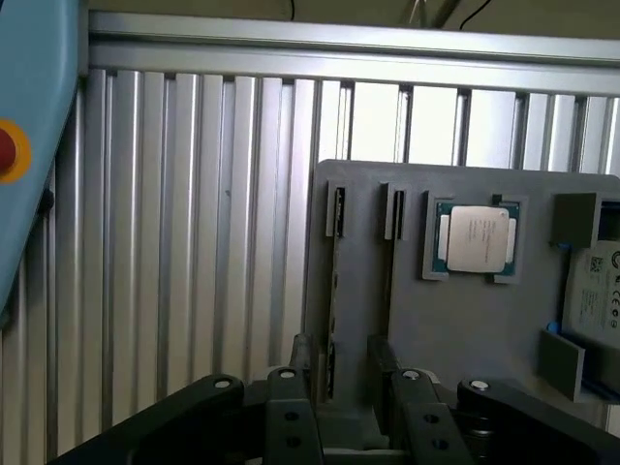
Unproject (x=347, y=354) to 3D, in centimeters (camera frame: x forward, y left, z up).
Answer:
(26.1, -2.6, -8.0)

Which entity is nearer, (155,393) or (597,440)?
(597,440)

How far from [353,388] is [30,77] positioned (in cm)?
27.5

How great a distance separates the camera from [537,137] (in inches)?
10.14

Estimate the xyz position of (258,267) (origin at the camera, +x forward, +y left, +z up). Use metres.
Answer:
(0.266, 0.035, -0.021)

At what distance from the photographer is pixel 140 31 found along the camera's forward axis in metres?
0.250

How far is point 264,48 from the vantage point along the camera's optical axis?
0.259 m

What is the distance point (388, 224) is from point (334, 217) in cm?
3.3

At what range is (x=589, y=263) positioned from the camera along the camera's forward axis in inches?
9.12

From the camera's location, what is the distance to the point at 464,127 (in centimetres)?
25.9

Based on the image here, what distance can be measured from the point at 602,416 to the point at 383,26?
1.031 feet

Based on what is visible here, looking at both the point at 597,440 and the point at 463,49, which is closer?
the point at 597,440

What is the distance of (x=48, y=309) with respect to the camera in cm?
27.0

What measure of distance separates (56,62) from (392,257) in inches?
9.01

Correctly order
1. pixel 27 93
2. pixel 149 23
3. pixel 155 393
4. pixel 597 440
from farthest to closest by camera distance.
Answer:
pixel 155 393 → pixel 149 23 → pixel 27 93 → pixel 597 440

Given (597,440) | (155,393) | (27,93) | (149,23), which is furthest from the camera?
(155,393)

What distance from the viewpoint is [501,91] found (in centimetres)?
25.5

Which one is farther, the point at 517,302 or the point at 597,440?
the point at 517,302

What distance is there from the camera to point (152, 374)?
27.1 centimetres

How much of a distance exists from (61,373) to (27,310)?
51 mm

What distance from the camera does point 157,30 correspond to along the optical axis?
250 mm

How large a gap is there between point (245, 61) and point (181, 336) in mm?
195

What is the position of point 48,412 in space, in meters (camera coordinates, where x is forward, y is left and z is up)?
(0.273, 0.189, -0.127)
